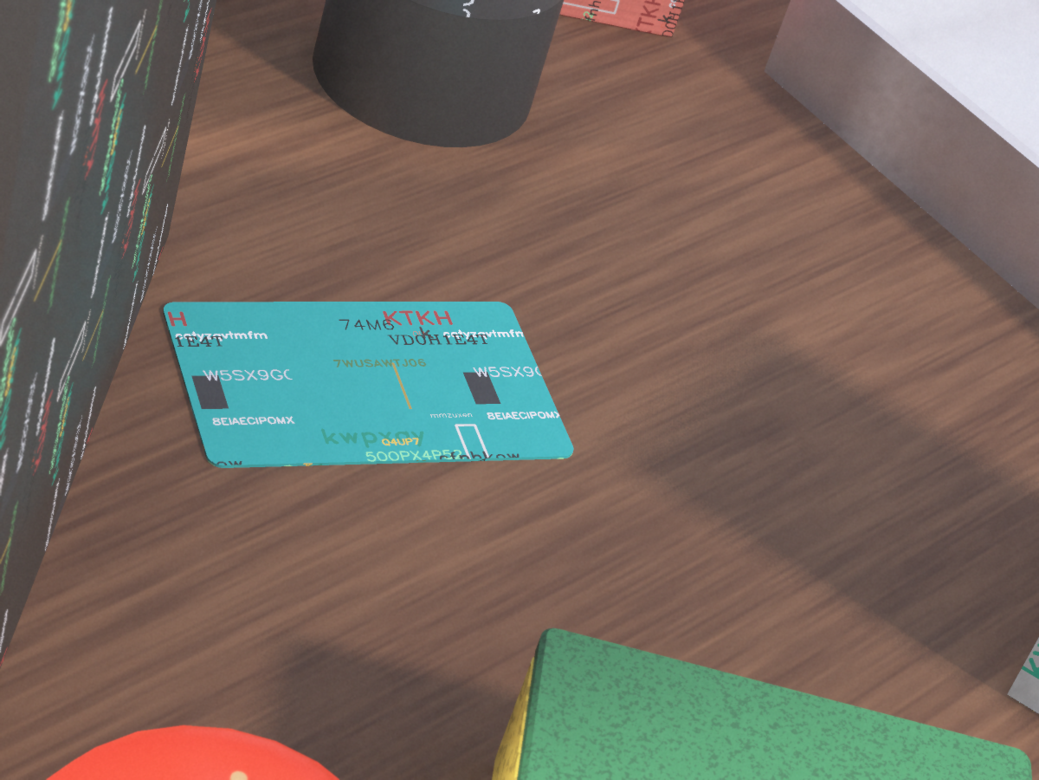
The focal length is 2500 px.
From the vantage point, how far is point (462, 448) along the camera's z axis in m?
0.561

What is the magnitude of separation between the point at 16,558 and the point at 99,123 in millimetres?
93

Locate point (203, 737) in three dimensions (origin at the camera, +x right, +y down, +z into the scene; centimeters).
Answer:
(-5.0, 5.5, 39.9)

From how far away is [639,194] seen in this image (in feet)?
2.152

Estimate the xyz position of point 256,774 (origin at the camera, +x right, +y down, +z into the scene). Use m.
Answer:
(-0.041, 0.060, 0.392)

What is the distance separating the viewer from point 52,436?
460 mm

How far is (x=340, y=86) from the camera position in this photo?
0.649m

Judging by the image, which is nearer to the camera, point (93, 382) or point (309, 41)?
point (93, 382)

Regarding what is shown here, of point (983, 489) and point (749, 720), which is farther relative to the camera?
point (983, 489)

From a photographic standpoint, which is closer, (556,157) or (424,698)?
(424,698)

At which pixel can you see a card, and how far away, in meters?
(362, 383), 0.570 meters

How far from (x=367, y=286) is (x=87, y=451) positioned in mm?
94

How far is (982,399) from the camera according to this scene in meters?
0.626

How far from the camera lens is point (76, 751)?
470mm

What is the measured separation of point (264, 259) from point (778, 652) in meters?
0.156

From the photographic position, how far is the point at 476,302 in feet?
1.978

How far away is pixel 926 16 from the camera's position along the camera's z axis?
29.40 inches

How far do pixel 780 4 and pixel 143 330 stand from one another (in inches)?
10.49
